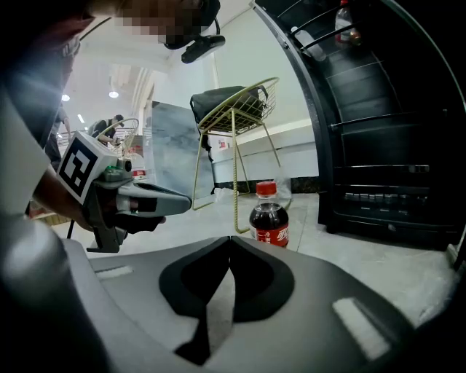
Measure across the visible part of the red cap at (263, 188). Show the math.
True span ≈ 2.8 cm
Endpoints: (256, 188), (276, 188)
Span in pixels = 276 − 256 = 20 px
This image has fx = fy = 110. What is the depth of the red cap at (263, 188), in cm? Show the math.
Distance = focal length × true span ÷ span in pixels = 110 × 2.8 ÷ 20 = 15.4 cm
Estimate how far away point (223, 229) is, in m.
0.35
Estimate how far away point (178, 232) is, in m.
0.36
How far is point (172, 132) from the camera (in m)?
0.73
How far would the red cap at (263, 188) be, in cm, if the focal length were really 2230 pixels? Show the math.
Distance = focal length × true span ÷ span in pixels = 2230 × 2.8 ÷ 20 = 312.2 cm
